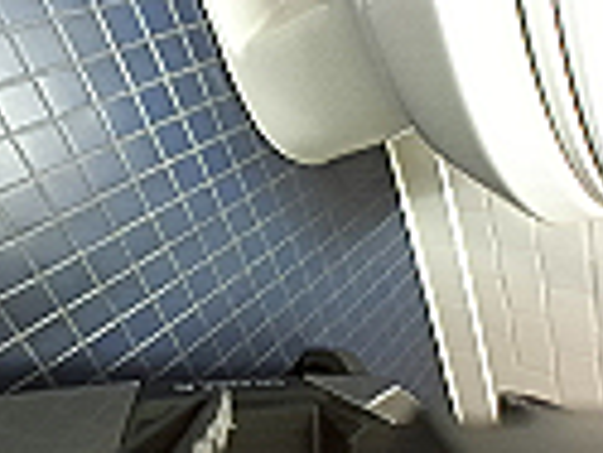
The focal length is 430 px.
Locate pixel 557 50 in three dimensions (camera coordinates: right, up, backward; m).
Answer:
(0.184, 0.127, -0.325)

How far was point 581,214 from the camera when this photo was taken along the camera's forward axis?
0.467 m

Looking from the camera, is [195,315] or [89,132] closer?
[89,132]

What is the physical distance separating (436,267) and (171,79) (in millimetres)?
694

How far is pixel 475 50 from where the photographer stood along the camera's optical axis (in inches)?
13.61

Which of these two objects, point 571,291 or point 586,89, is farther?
point 571,291

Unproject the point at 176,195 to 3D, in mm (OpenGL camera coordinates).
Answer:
(-184, 46, -625)

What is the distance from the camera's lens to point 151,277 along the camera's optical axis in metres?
0.600

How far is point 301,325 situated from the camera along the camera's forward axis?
0.795 meters

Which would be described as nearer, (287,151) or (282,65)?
(282,65)

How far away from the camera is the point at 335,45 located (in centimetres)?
54.9

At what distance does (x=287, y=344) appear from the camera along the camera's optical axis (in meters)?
0.772

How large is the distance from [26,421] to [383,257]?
0.749m

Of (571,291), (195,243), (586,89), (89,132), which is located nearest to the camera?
(586,89)

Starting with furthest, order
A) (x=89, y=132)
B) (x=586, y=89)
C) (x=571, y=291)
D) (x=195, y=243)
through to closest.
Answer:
(x=571, y=291) > (x=195, y=243) > (x=89, y=132) > (x=586, y=89)

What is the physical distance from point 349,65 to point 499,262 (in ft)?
1.782

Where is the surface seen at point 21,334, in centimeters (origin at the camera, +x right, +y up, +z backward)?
(-33.3, -12.9, -49.3)

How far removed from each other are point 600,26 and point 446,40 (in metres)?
0.106

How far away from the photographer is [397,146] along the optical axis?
36.32 inches

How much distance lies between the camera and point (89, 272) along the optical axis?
544mm

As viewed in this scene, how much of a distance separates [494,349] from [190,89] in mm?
847

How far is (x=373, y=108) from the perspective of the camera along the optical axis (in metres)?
0.571

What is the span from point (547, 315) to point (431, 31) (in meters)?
0.704
